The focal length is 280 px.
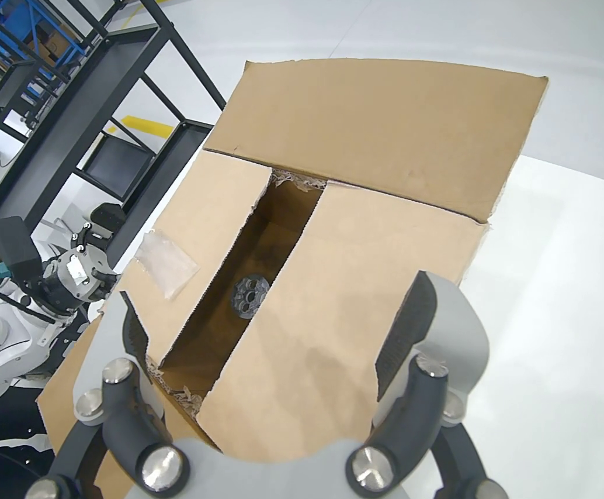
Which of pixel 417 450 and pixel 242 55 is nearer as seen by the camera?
pixel 417 450

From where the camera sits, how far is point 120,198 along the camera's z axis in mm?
1474

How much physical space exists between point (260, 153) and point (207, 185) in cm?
7.2

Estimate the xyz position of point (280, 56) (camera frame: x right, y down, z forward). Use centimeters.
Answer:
(-13.1, -112.5, 167.1)

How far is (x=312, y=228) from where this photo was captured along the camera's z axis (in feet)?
0.795

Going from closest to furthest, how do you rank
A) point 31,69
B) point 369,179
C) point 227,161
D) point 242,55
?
1. point 369,179
2. point 227,161
3. point 31,69
4. point 242,55

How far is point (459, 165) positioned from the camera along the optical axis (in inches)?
8.29

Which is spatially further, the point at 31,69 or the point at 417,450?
the point at 31,69

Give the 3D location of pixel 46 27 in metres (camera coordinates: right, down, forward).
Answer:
(-2.533, -2.248, 2.484)

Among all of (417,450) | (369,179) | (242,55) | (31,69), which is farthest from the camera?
(242,55)

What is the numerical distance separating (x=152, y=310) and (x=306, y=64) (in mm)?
313

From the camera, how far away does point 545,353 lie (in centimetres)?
27.6

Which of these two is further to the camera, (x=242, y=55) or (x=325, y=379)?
(x=242, y=55)

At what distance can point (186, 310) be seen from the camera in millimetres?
265

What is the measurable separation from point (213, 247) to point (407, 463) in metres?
0.252

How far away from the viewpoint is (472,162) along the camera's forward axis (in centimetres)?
20.8

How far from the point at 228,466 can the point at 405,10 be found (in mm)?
1965

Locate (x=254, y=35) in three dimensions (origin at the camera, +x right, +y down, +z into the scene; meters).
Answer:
(-0.318, -1.426, 1.881)

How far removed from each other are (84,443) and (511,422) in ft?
1.138

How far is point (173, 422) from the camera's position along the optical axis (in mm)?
220

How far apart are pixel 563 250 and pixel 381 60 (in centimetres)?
27.2

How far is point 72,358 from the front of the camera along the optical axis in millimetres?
273

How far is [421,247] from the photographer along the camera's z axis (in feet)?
0.670
